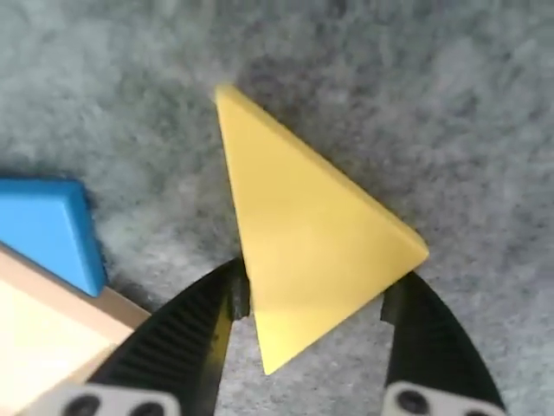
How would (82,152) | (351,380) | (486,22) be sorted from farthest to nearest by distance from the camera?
(351,380)
(82,152)
(486,22)

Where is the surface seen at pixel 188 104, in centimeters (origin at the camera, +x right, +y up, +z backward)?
(-2.0, 2.4, -9.5)

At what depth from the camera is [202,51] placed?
8.8cm

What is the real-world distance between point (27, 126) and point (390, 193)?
9.5 centimetres

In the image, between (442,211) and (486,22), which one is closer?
(486,22)

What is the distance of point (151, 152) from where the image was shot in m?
0.10

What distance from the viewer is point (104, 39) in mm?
87

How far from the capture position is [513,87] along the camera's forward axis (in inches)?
3.51

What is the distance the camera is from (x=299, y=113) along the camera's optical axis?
0.10m

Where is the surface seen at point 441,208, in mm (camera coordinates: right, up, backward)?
(47, -1, -109)

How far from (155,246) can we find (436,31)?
9.3 centimetres

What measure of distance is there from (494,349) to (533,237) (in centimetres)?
5.1

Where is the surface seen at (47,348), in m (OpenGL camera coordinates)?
(-0.078, -0.051, -0.137)

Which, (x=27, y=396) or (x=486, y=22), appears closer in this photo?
(x=486, y=22)

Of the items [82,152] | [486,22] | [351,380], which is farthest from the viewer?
[351,380]

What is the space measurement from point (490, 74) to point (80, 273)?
0.12m

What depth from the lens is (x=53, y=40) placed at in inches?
3.44

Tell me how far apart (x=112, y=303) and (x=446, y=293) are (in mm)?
106

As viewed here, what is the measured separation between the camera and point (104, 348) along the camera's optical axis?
0.14m

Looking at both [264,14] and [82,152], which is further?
[82,152]

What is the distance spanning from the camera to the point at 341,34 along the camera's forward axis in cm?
8.4

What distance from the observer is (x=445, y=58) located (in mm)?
86

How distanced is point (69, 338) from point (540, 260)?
0.15 metres
